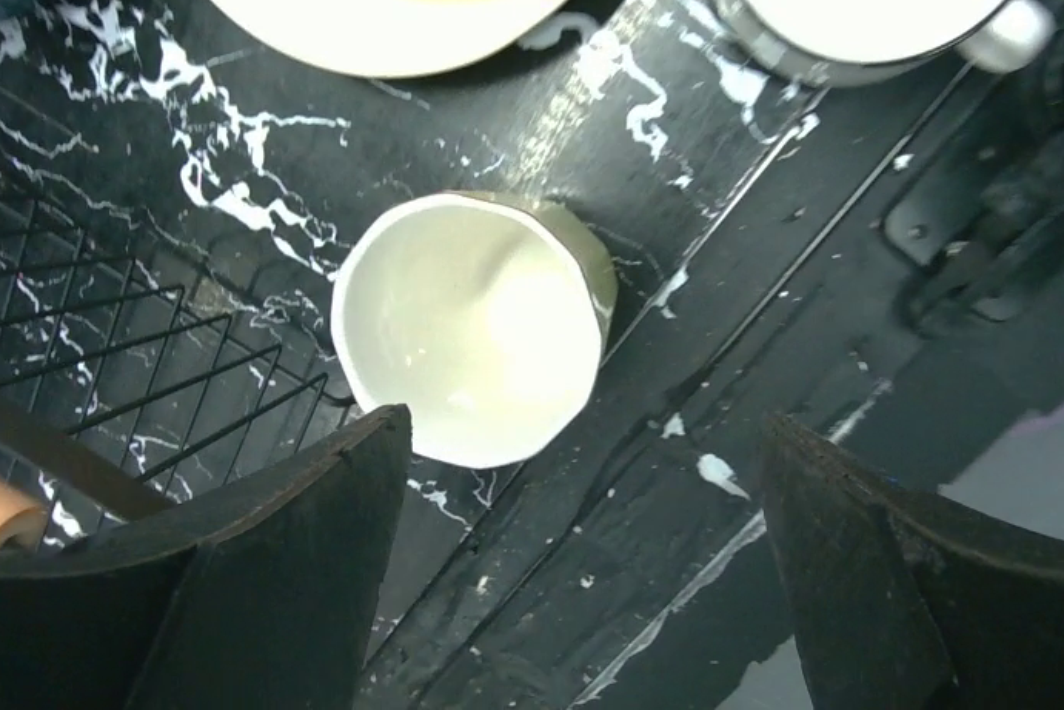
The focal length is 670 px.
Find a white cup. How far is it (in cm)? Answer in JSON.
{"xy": [418, 308], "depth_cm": 22.6}
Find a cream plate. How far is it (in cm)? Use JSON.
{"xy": [399, 28], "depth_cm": 25.5}
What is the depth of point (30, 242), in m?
0.336
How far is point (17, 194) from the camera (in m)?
0.330
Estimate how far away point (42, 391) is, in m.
0.356
